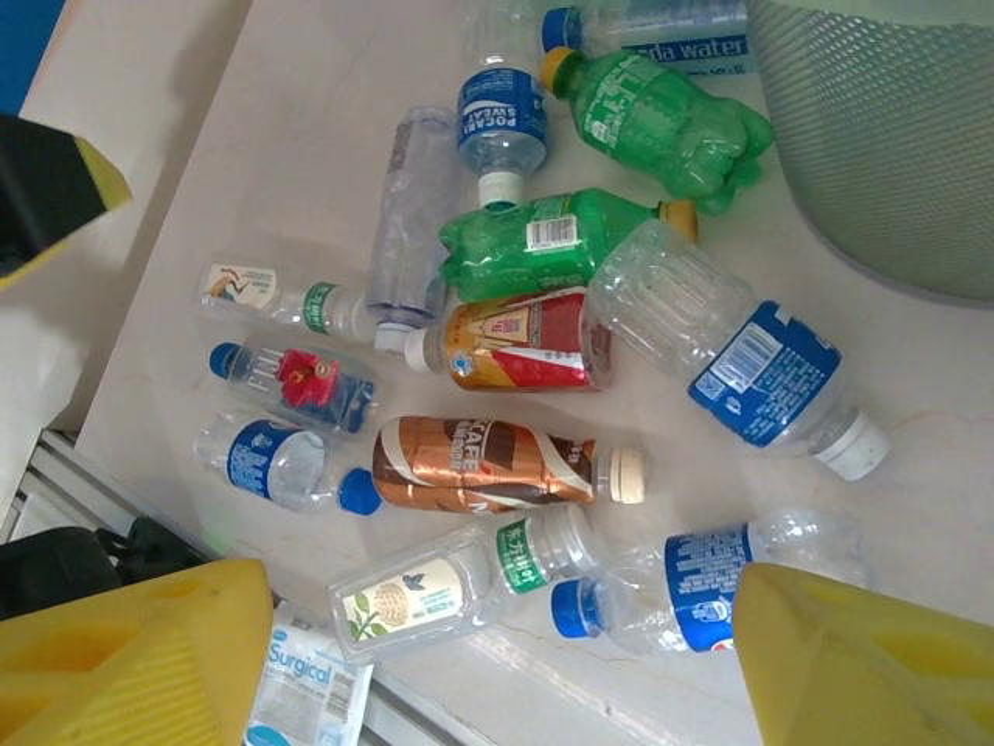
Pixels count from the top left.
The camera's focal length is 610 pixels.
The depth at the blue-labelled bottle located at x=502, y=101 is 40 cm.
Tip to tip, the green bottle located at x=640, y=109 measures about 16 cm.
Measured from the camera, the green bottle located at x=640, y=109 is 35 cm away.
